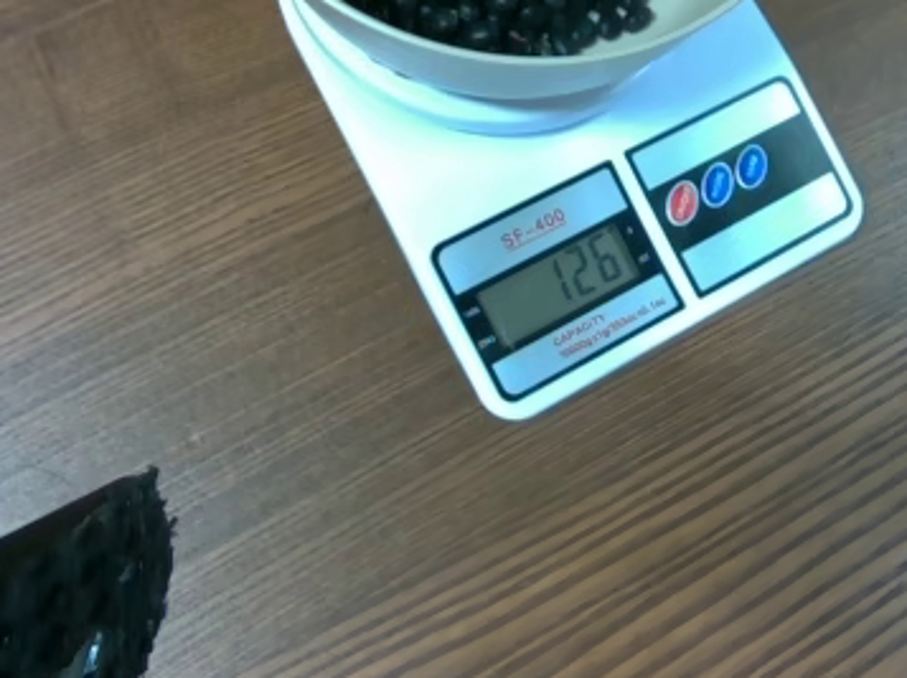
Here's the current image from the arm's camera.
Tell me the distance between the camera and the scale.
A: 676 millimeters
B: 431 millimeters
C: 275 millimeters
D: 1061 millimeters
=> C
Determine whether the display at <577, 272> is narrower than 40 millimeters.
A: Yes
B: No
=> A
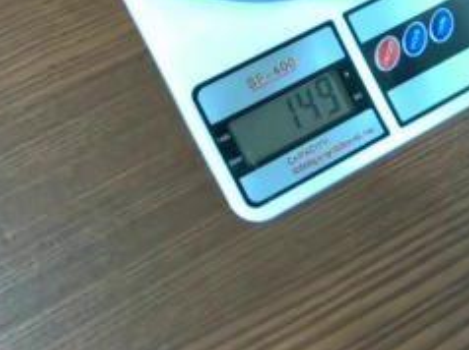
Tell me the distance between the camera and the scale.
A: 274 millimeters
B: 78 millimeters
C: 146 millimeters
D: 515 millimeters
=> A
